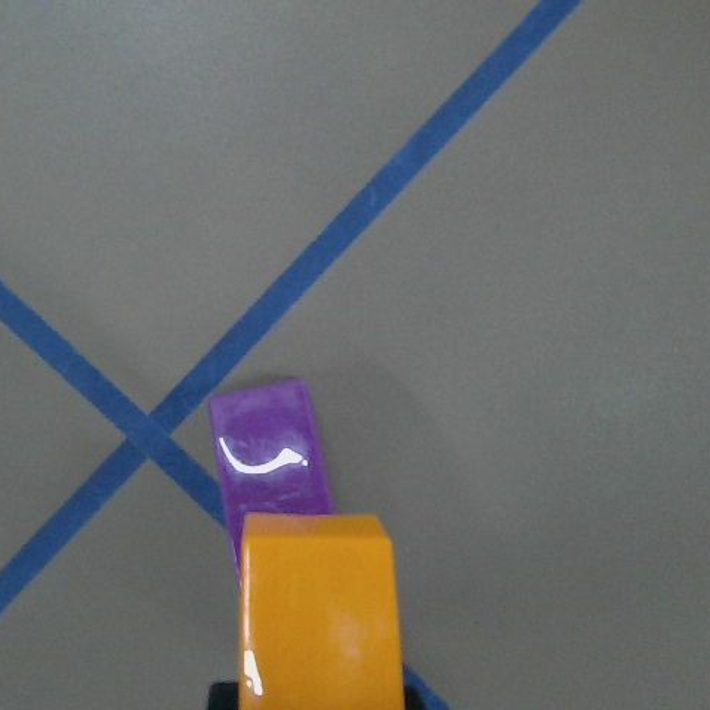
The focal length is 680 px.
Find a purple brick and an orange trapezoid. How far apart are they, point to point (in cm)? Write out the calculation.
Purple brick: pixel (266, 451), depth: about 20.1 cm
Orange trapezoid: pixel (318, 607), depth: about 13.9 cm
Difference across the image: about 2.5 cm
Depth difference = 20.1 - 13.9 = 6.2 cm
Straight-line distance = sqrt(difference across the image^2 + depth difference^2) = sqrt(2.5^2 + 6.2^2) = 6.7 cm
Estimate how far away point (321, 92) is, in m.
0.225
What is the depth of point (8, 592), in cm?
22.9
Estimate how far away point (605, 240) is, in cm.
22.3
